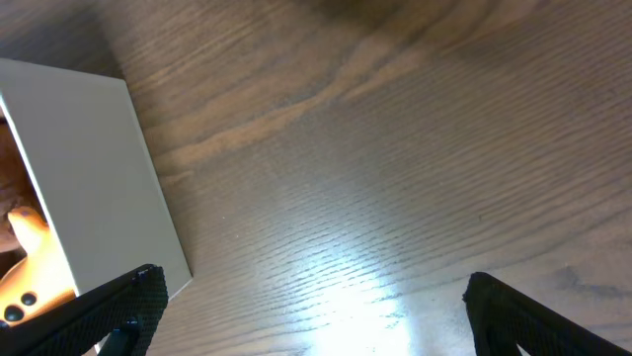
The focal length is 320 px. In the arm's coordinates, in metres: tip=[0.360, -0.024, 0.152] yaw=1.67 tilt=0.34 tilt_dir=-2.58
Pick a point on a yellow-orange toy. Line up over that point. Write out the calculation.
Yellow-orange toy: pixel (36, 283)
Where the gripper would land: (345, 194)
Error right in the picture ≈ -0.226 m
Error up in the picture ≈ -0.063 m
Picture right, in the arm's axes = (cos(yaw), sin(yaw)) = (cos(1.67), sin(1.67)) = (-0.099, 0.995)
Picture up, in the arm's axes = (-sin(yaw), cos(yaw)) = (-0.995, -0.099)
Move = error right × picture right + error up × picture up = -0.226 × (-0.099, 0.995) + (-0.063) × (-0.995, -0.099) = (0.085, -0.219) m
Goal = tip + move = (0.360, -0.024) + (0.085, -0.219) = (0.445, -0.243) m
Length of the move = √(0.085² + (-0.219)²) = 0.235 m
Lined up to begin with (within 0.02 m)? 0.235 ≥ 0.02, so no
